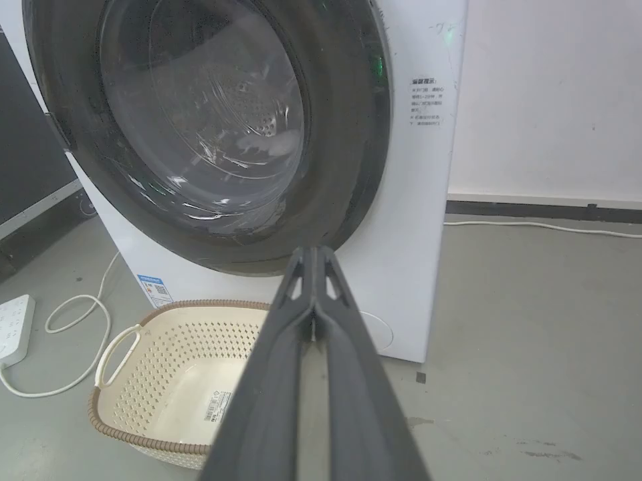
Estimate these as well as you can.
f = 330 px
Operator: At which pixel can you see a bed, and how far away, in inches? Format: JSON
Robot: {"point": null, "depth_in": null}
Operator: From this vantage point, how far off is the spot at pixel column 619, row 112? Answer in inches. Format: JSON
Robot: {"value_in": 28.7}
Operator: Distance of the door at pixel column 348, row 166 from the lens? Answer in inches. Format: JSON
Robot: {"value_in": 13.5}
